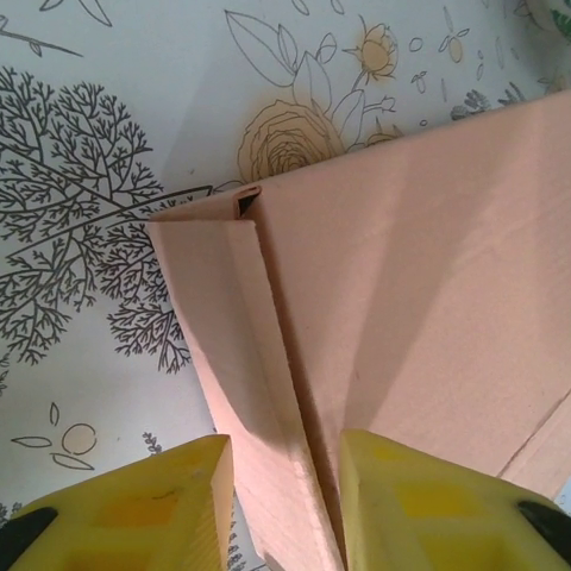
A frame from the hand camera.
[request] Left of the end effector or right of it, where's the paper box at pixel (x=401, y=290)?
[reply] Right
[request] What up/down adjustment of the end effector, in its own frame, centers it on the paper box at pixel (x=401, y=290)?
[reply] 2.6cm up
[request] Along the gripper's axis, how far is the paper box at pixel (x=401, y=290) ahead of the jaws?
[reply] 2.3cm
